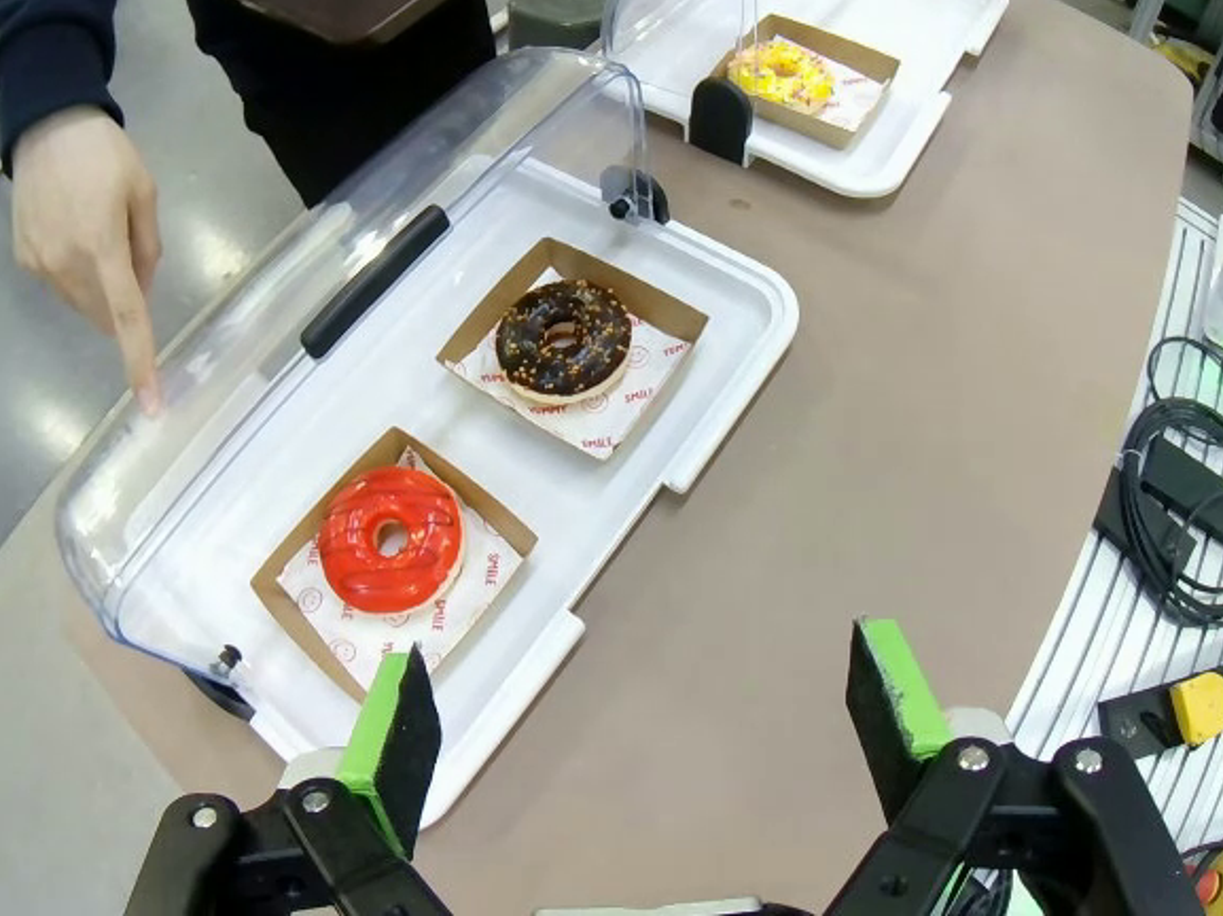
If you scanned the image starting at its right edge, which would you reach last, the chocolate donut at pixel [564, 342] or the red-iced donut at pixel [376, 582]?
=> The red-iced donut
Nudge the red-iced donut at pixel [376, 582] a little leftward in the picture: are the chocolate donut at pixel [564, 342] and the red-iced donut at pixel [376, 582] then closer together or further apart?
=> Further apart
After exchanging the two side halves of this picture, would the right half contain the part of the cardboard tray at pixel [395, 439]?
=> Yes
